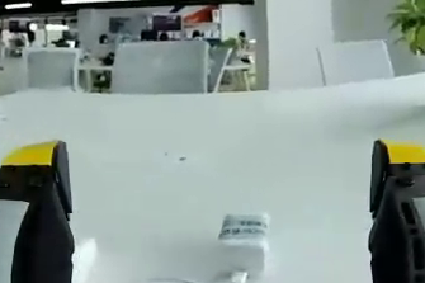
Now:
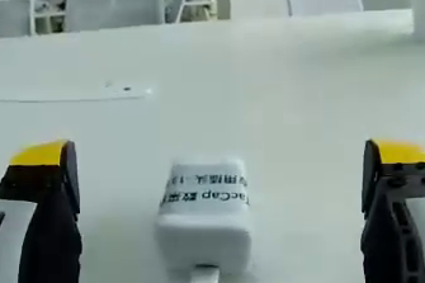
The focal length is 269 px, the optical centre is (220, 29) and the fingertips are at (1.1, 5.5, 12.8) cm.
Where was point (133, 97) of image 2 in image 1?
[184, 164]
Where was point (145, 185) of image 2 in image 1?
[198, 224]
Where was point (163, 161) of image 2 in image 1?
[212, 212]
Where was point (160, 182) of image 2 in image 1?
[216, 223]
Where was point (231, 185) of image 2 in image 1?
[258, 226]
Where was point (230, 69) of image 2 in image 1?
[265, 143]
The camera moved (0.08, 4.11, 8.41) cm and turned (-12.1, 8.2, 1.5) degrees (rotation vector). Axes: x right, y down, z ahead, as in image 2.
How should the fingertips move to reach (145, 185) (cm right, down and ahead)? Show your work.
Same point in image 1: (198, 224)
Lens distortion: too large to triangulate
Estimated depth ≈ 14.1 cm
Right of the camera ≈ -4.7 cm
Down from the camera ≈ 9.6 cm
Offset = (right, down, depth) − fingertips = (-4.7, 9.6, 14.1) − (1.1, 5.5, 12.8) = (-5.8, 4.1, 1.3) cm
Between the fingers? no
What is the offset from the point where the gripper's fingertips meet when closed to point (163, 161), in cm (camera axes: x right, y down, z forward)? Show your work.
Same point in image 1: (212, 212)
Lens distortion: too large to triangulate
Estimated depth ≈ 16.7 cm
Right of the camera ≈ -4.0 cm
Down from the camera ≈ 9.1 cm
Offset = (right, down, depth) − fingertips = (-4.0, 9.1, 16.7) − (1.1, 5.5, 12.8) = (-5.1, 3.6, 3.9) cm
Between the fingers? no
